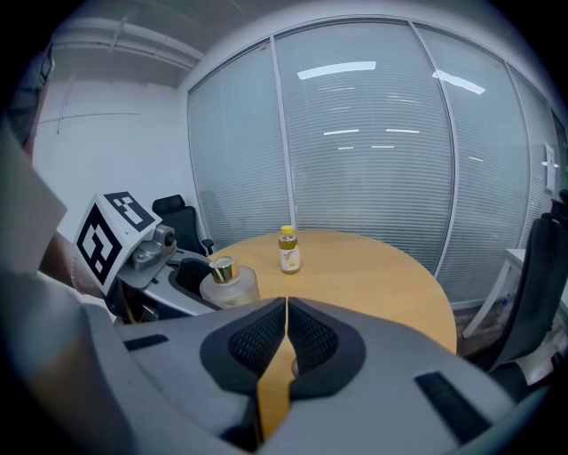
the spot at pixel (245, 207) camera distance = 42.8 in
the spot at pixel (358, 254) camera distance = 21.4 in
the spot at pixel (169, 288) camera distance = 3.6 in
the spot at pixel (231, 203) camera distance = 44.5 in
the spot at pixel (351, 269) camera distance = 17.9 in
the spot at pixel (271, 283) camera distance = 17.1 in
